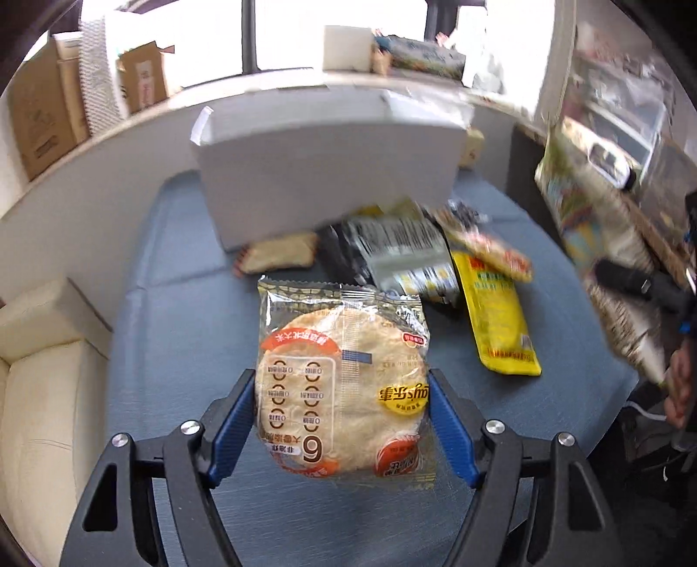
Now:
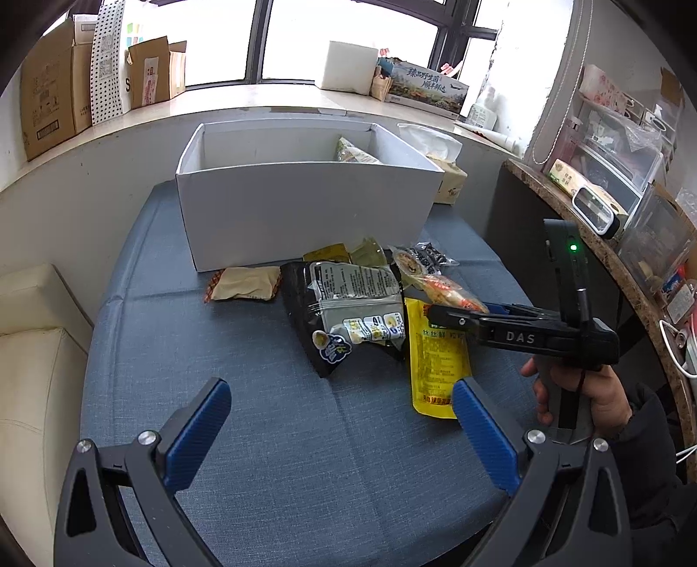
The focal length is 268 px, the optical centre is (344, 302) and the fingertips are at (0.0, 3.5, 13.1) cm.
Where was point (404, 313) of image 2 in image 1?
[453, 266]
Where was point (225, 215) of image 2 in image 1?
[250, 183]
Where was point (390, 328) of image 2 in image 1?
[442, 280]
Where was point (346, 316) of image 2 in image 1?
[396, 270]
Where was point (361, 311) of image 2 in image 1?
[410, 265]
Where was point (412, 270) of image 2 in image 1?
[451, 224]
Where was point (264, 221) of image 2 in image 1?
[291, 187]
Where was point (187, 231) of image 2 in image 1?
[210, 209]
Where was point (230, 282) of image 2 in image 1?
[262, 252]
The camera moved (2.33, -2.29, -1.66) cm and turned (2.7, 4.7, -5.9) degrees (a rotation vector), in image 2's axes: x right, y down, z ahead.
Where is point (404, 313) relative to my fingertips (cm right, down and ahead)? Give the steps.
Same point in image 1: (453, 266)
Lens distortion: too large to triangulate
Estimated depth ≈ 24.3 cm
Right of the camera ≈ 5.6 cm
Down from the camera ≈ 1.0 cm
Offset = (right, down, depth) - fingertips = (5.6, 1.0, 24.3) - (0.0, 3.5, 13.1) = (5.6, -2.5, 11.2) cm
Between the fingers? no
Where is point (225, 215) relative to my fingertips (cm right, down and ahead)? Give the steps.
Same point in image 1: (250, 183)
Lens distortion: too large to triangulate
Estimated depth ≈ 22.8 cm
Right of the camera ≈ -11.2 cm
Down from the camera ≈ -8.3 cm
Offset = (right, down, depth) - fingertips = (-11.2, -8.3, 22.8) - (0.0, 3.5, 13.1) = (-11.2, -11.8, 9.7) cm
Between the fingers? no
